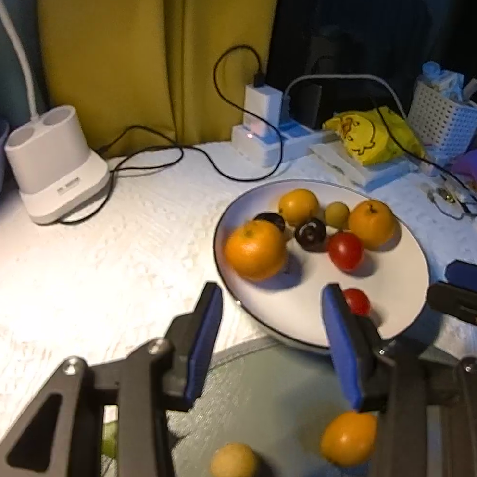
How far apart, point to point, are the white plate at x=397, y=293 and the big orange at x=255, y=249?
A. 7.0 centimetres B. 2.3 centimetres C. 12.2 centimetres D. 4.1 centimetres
C.
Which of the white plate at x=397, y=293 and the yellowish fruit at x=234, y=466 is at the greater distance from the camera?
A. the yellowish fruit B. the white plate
B.
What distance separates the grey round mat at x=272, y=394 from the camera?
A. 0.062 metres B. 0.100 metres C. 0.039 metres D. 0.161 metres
D.
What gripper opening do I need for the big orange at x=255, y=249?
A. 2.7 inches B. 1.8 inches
B.
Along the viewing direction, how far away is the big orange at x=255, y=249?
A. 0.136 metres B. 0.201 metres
B.
